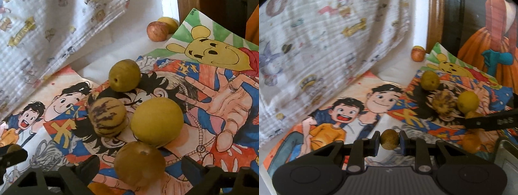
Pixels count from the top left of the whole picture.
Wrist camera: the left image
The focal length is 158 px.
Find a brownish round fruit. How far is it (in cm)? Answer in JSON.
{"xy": [139, 164], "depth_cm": 14.3}
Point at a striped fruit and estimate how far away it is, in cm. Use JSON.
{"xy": [107, 120], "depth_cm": 18.6}
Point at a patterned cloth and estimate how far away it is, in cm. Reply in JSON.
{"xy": [33, 27], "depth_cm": 21.7}
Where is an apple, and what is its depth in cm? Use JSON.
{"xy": [157, 30], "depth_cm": 38.5}
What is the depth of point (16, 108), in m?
0.30
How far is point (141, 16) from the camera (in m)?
0.41
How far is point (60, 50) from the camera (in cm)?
29.8
